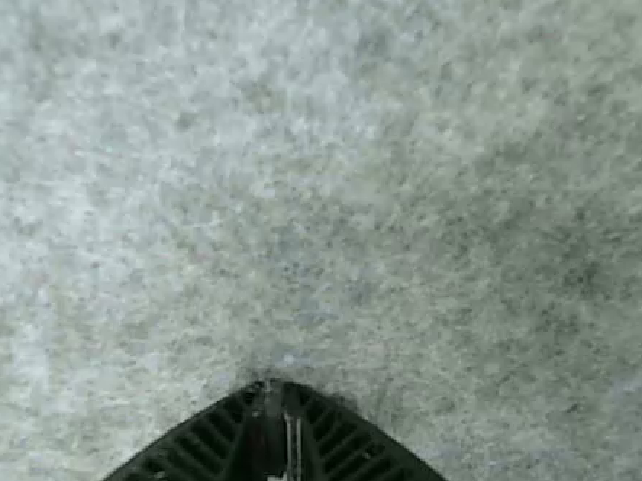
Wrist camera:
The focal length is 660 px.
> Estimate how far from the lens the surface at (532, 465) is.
0.123 meters
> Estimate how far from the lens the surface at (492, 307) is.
0.110 meters
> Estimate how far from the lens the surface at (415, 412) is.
0.118 meters
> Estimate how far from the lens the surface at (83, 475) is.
0.124 meters
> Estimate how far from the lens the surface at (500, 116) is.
0.098 meters
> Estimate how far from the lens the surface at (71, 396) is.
0.116 meters
